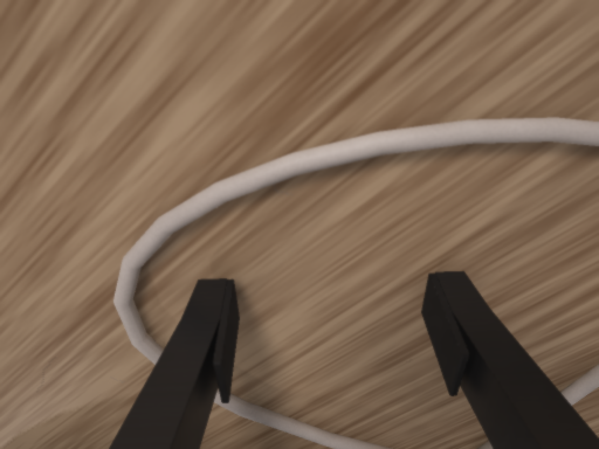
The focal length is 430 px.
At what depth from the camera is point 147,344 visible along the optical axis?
0.150 metres

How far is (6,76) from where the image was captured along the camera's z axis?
0.333ft

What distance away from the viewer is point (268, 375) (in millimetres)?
168

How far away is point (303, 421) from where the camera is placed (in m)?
0.186

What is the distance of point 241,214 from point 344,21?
0.188ft

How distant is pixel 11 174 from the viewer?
0.116 meters

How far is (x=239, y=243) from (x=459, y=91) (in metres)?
0.073

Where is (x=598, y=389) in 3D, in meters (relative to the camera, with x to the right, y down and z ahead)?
(0.121, 0.067, 0.175)

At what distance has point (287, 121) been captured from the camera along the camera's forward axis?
0.108 metres

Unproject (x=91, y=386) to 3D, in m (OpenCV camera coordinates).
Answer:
(-0.082, 0.064, 0.171)

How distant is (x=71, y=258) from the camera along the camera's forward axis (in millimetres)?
133

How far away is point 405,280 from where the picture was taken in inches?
5.50

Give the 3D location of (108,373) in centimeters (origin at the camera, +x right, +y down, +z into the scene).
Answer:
(-7.3, 5.7, 16.6)

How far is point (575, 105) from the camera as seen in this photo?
0.107 metres
